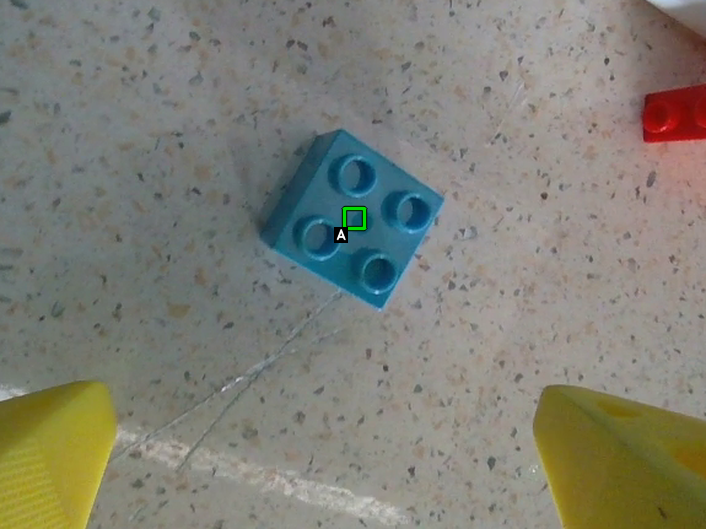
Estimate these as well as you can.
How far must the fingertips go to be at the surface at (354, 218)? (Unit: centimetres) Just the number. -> 4.1
